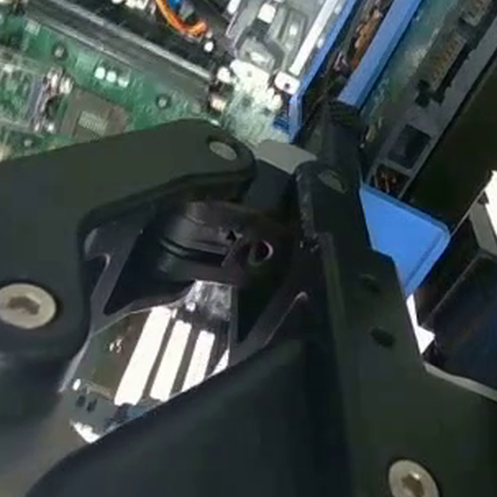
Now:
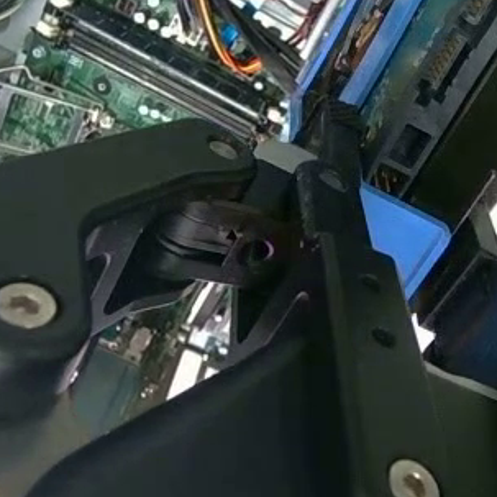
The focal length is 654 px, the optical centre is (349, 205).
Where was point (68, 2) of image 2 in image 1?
out of view
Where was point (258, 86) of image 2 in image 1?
[208, 47]
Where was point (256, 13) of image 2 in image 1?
out of view
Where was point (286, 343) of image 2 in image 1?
on the gripper
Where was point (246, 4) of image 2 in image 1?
out of view
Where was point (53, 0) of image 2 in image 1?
out of view
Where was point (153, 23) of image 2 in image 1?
out of view
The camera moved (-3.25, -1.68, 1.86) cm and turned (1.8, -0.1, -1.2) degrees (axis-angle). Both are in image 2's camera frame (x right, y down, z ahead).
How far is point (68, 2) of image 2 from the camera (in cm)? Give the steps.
Match in image 1: out of view, so can't triangulate
Depth ≈ 38.6 cm
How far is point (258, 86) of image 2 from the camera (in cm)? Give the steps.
Match in image 1: (208, 47)
Lens distortion: small
Corrected for the turn = (208, 47) rotated by (-1.8, 0.1, 1.2) degrees = (213, 66)
Parallax in x = 213 - 258 = -45 px
Pixels from centre = 213 - 349 = -136 px
Depth = (focal length * move right - pixels from centre * move ahead) / parallax = (654 * (-3.25) - (-136) * 1.86) / (-45) = (-2125.5 - (-252.96)) / (-45) = -1872.54 / (-45) = 41.6 cm
